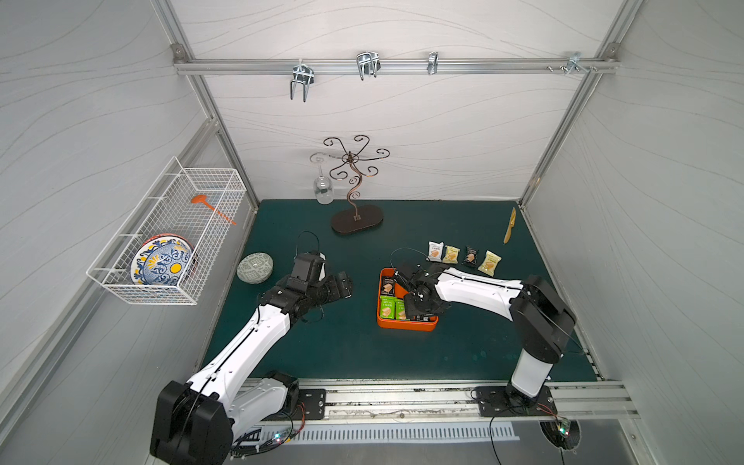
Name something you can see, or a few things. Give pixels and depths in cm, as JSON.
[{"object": "aluminium base rail", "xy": [465, 400], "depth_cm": 76.4}, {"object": "green patterned ceramic bowl", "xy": [254, 268], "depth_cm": 100.2}, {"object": "white wire basket", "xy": [167, 245], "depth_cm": 62.4}, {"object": "metal hook right end", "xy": [574, 61], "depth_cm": 77.9}, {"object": "wooden knife", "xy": [507, 237], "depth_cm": 111.8}, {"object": "blue yellow painted plate", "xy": [164, 259], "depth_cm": 63.3}]
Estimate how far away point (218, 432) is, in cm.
39.8
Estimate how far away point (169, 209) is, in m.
0.719
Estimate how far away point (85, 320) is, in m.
0.513
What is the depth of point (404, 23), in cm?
76.7
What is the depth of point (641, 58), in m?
0.731
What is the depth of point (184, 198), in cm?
77.5
